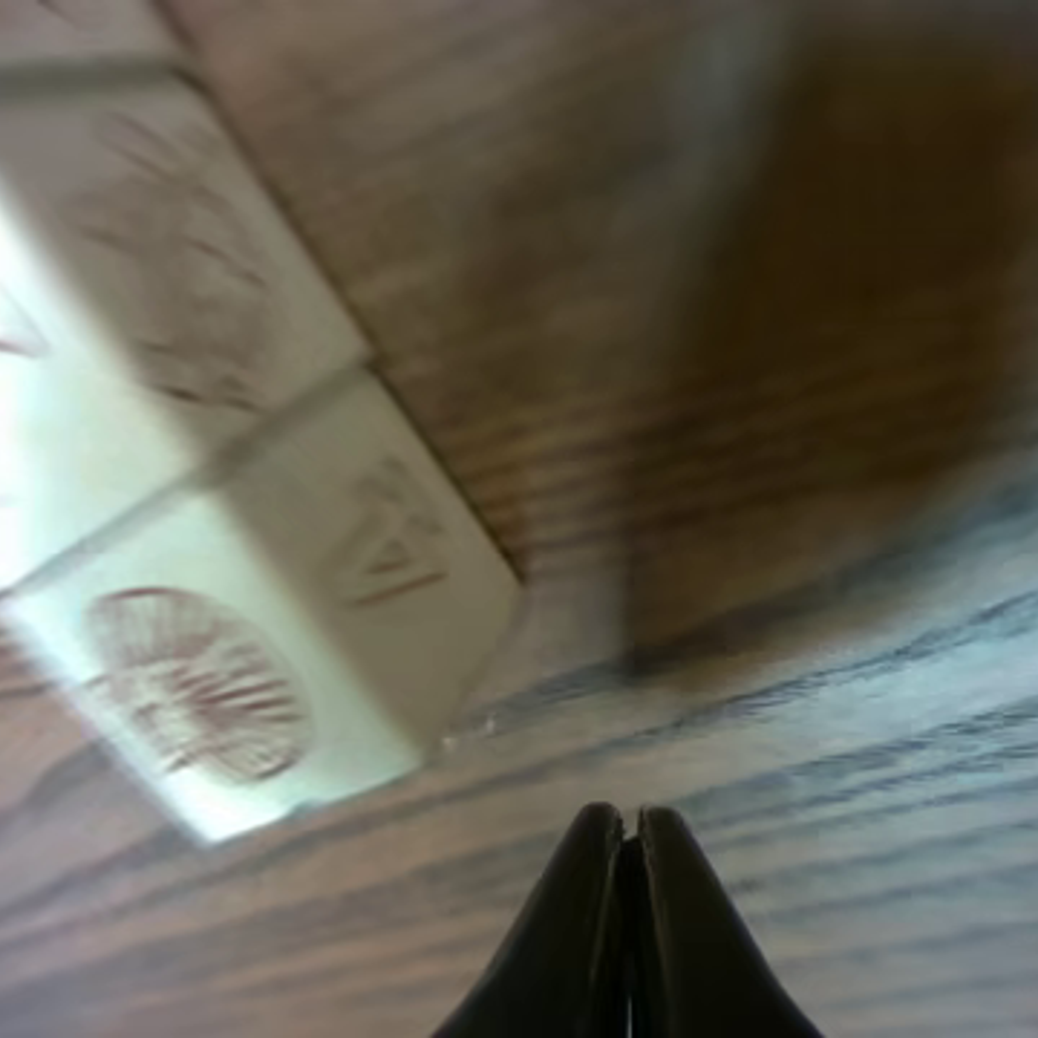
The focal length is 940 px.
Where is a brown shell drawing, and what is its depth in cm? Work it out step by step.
Location: (194, 681)
Endpoints: (116, 595), (274, 774)
Span in pixels = sqrt((274 - 116)^2 + (774 - 595)^2) = 239 px
Actual span: about 2.0 cm
Depth = focal length * actual span / span in pixels = 940 * 2.0 / 239 = 7.9 cm
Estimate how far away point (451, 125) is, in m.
0.083
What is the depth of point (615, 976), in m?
0.070
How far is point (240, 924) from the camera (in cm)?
14.9
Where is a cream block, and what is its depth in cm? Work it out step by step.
Location: (266, 635)
Endpoints: (191, 491), (381, 784)
Span in pixels = sqrt((381 - 191)^2 + (784 - 491)^2) = 349 px
Actual span: about 2.9 cm
Depth = focal length * actual span / span in pixels = 940 * 2.9 / 349 = 7.8 cm
